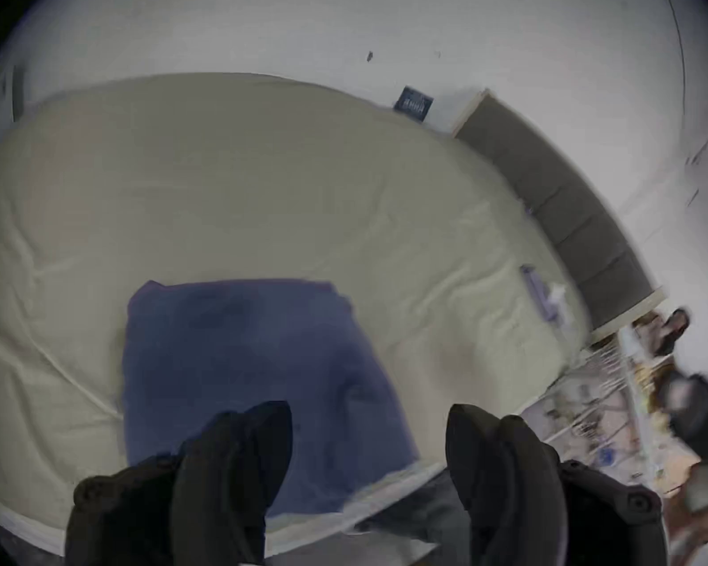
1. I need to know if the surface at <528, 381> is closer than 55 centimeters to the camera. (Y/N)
Y
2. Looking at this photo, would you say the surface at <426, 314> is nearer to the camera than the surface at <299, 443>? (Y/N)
N
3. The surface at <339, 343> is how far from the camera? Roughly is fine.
About 24 centimeters
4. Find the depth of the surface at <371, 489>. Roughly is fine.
About 18 centimeters
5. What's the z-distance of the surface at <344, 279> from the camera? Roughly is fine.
About 30 centimeters
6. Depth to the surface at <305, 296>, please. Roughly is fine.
About 25 centimeters
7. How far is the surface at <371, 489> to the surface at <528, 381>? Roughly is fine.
About 36 centimeters
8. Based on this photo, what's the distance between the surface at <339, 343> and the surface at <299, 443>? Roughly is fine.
About 10 centimeters
